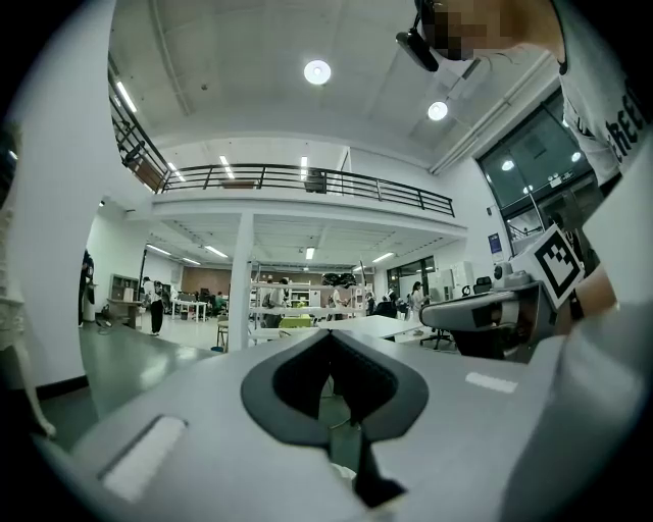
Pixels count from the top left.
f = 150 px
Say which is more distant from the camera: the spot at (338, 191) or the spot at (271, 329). the spot at (338, 191)
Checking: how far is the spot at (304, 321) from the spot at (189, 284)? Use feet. ~19.9 ft
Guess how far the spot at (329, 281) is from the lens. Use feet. ~8.5 ft
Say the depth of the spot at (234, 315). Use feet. ~6.5 ft
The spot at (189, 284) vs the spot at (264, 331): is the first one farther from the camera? yes
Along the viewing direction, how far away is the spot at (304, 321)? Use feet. ~10.3 ft
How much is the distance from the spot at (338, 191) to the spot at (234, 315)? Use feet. ~9.7 ft
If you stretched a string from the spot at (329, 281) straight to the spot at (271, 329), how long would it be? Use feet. ~4.7 ft
